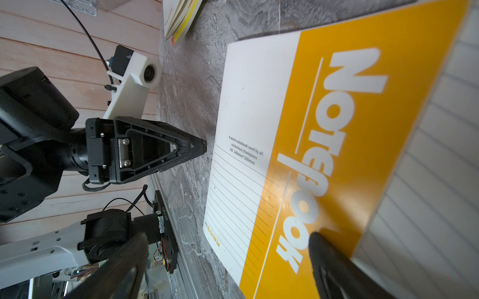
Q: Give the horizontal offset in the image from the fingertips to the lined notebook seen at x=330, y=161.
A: That's 0.052 metres right.
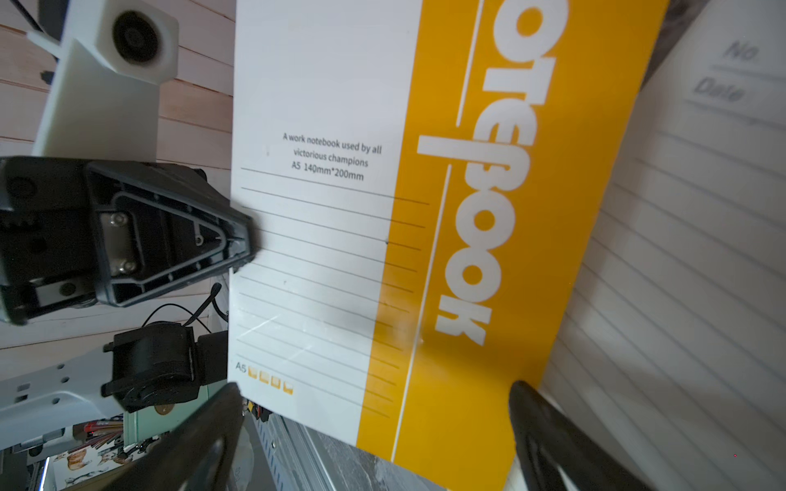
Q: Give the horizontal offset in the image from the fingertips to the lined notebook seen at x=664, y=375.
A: That's 0.092 metres right.
